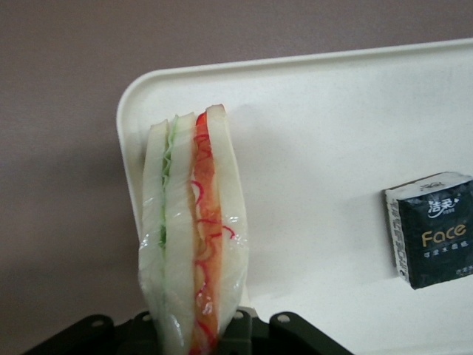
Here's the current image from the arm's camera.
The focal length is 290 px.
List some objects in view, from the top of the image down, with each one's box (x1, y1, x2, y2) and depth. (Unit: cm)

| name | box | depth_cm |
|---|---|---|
| white tray | [118, 39, 473, 355] | 20.9 |
| black tissue pack | [385, 172, 473, 289] | 19.3 |

